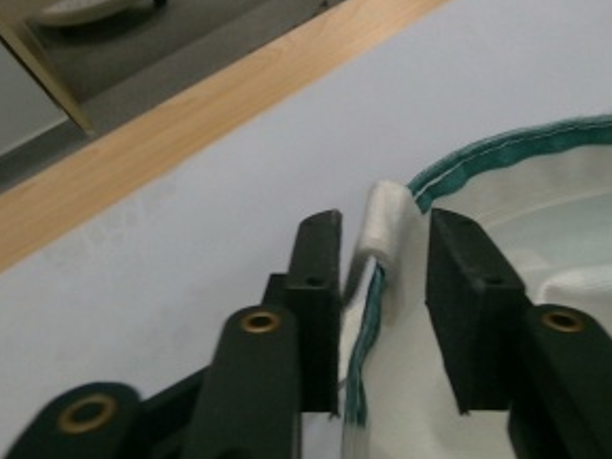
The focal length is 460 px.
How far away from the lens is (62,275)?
276 millimetres

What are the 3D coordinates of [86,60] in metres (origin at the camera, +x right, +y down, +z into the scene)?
(-0.701, -0.541, 1.513)

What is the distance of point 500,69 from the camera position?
296 millimetres

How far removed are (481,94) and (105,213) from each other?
0.819 feet

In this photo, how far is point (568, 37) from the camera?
30.0cm

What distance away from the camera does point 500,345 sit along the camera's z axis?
0.073 meters

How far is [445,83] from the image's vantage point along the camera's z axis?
29.9 centimetres

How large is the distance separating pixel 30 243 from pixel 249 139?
16.3cm

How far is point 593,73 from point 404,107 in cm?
12.1

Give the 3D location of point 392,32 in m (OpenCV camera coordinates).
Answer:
(0.070, -0.160, 0.369)

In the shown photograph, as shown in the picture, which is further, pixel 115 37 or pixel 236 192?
pixel 115 37

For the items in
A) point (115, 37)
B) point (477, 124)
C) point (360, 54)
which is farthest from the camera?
point (115, 37)

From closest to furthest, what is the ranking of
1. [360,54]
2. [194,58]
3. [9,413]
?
[9,413], [360,54], [194,58]

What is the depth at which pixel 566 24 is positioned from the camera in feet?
1.007

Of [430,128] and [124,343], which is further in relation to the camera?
[430,128]

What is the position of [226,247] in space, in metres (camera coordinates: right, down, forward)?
(-0.044, 0.010, 0.263)

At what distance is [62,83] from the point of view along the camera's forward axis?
136.4cm

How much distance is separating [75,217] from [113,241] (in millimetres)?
62

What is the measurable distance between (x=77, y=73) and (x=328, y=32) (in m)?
1.356

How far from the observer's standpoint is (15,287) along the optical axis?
278 mm

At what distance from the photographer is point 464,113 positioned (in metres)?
0.281

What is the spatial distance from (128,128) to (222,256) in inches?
6.63

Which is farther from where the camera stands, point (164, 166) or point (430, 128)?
point (164, 166)
